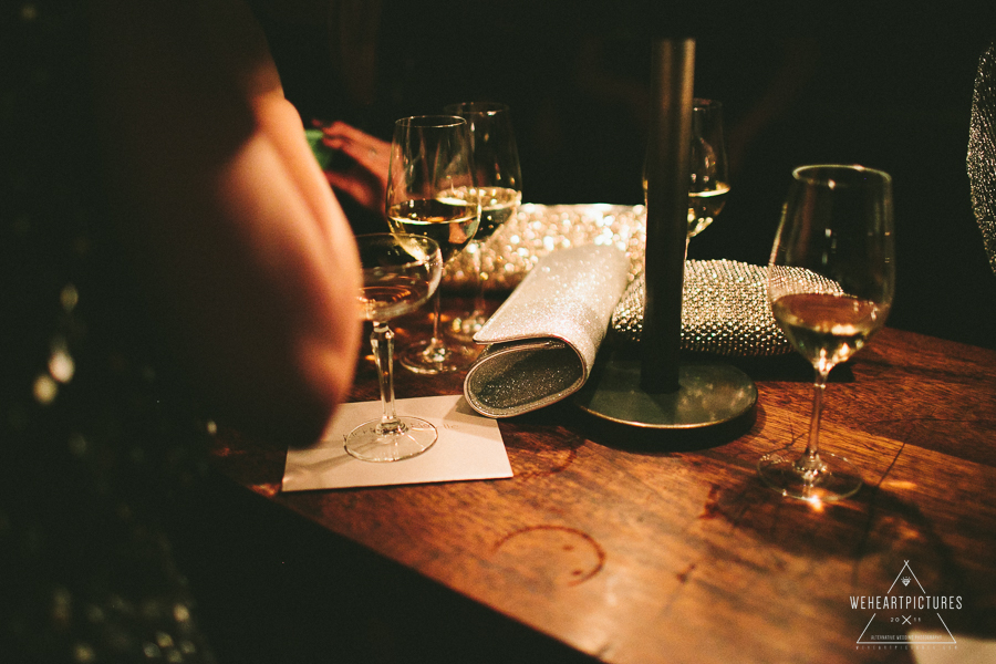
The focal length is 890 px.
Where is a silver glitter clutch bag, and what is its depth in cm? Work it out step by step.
Location: (548, 331)
Edges: (481, 413), (614, 247)
Apparent size = √((614 − 481)² + (413 − 247)²) = 213 px
Real size ≈ 15.5 cm
Distance from the camera = focal length × real size / apparent size = 890 × 15.5 / 213 = 64.8 cm
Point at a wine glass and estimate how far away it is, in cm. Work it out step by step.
Location: (828, 298)
Edges: (808, 497), (844, 168)
Apparent size = √((844 − 808)² + (497 − 168)²) = 331 px
Real size ≈ 19.3 cm
Distance from the camera = focal length × real size / apparent size = 890 × 19.3 / 331 = 51.9 cm
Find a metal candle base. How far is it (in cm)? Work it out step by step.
Location: (667, 407)
Edges: (574, 396), (756, 396)
Apparent size = 756 − 574 = 182 px
Real size ≈ 12.5 cm
Distance from the camera = focal length × real size / apparent size = 890 × 12.5 / 182 = 61.1 cm
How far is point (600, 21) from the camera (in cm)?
46.7
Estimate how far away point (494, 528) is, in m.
0.52
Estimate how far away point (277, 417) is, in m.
0.52
